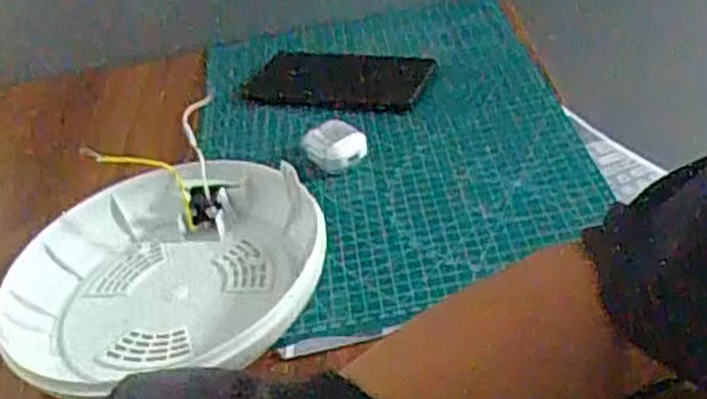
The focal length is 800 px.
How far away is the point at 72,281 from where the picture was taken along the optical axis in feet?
1.830

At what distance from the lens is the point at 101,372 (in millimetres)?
476

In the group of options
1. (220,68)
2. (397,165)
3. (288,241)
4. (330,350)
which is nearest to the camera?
(330,350)

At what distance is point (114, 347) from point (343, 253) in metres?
0.153

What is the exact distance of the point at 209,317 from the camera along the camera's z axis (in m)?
0.497

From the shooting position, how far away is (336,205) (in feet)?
1.869

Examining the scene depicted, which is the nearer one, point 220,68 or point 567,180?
point 567,180

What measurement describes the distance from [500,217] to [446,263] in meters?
0.054

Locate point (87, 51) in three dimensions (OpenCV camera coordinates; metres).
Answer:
(-0.246, -0.137, 0.758)

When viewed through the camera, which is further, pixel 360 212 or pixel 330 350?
pixel 360 212

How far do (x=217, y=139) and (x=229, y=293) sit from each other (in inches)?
8.22

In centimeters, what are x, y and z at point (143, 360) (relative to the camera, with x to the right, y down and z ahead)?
(-12.4, 9.6, 47.7)

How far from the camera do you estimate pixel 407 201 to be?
56.6 cm

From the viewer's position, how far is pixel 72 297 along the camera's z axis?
0.542 meters

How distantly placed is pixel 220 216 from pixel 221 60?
0.981ft

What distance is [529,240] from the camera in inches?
20.32

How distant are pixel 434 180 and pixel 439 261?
86 millimetres

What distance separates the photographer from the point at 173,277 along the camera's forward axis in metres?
0.537

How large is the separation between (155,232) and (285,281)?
138 mm

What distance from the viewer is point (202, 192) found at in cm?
58.6

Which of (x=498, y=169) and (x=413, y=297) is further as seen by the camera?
(x=498, y=169)

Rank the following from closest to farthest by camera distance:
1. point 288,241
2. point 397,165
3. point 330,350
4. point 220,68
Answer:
point 330,350, point 288,241, point 397,165, point 220,68

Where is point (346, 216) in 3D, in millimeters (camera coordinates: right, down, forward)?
(-5, 12, 559)
